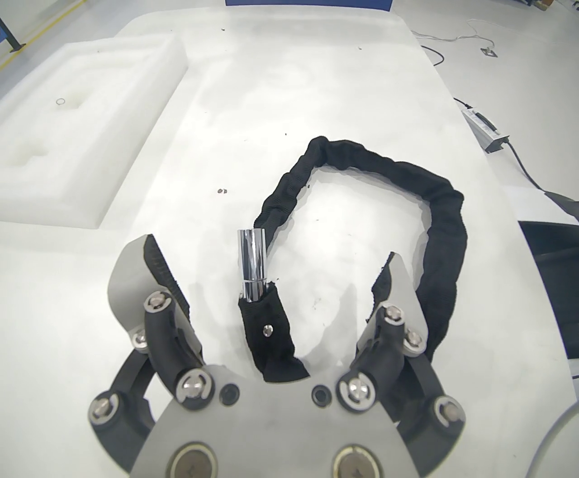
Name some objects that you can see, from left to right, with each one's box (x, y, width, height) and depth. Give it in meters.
white foam block: [0, 35, 188, 193]; 0.213 m
silver power adapter: [462, 108, 46, 45]; 1.031 m

